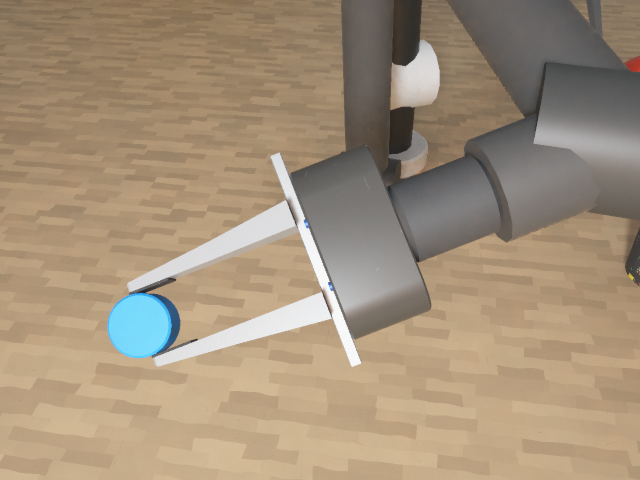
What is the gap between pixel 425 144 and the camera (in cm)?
111.1

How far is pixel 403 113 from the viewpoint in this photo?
104.3 cm

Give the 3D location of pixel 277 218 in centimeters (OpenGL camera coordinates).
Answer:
(-2.2, 1.1, -33.1)

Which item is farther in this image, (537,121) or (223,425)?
(223,425)

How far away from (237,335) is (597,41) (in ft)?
0.812

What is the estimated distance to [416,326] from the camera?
82.7cm

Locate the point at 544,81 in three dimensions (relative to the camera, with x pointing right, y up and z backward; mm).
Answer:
(111, 78, -322)

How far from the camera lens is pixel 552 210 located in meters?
0.323

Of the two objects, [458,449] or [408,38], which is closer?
[458,449]

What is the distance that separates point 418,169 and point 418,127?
0.164 meters

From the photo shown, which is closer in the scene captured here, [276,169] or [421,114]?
[276,169]

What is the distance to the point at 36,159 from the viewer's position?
1.144 m

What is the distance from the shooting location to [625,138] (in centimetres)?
30.7

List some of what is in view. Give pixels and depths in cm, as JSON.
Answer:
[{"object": "cylinder", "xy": [143, 324], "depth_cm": 33.3}]

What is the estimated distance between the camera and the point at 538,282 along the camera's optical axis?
890 mm

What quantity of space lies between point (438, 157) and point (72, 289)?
0.640 m

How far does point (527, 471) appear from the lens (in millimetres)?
667

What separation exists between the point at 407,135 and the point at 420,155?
0.040 metres
